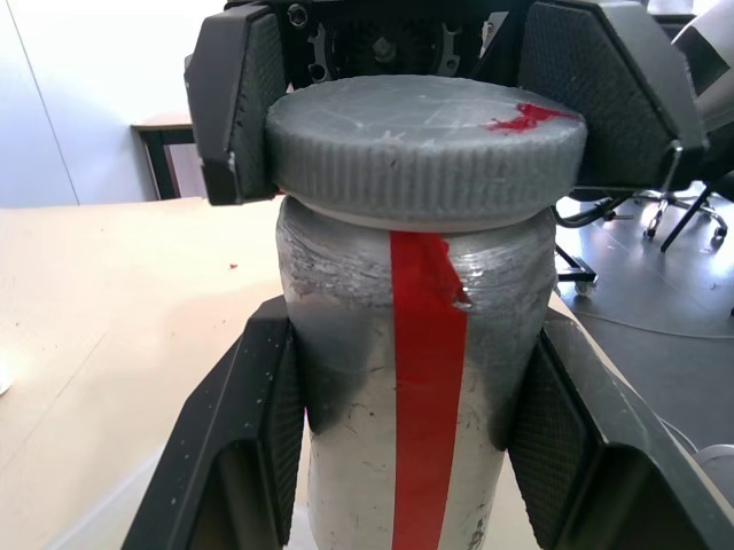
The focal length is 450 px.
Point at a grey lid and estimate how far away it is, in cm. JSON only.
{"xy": [426, 149], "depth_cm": 5.4}
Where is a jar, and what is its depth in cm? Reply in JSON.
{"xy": [344, 470], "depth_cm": 7.9}
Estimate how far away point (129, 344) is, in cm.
36.8
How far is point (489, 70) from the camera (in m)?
0.111
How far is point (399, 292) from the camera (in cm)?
6.0
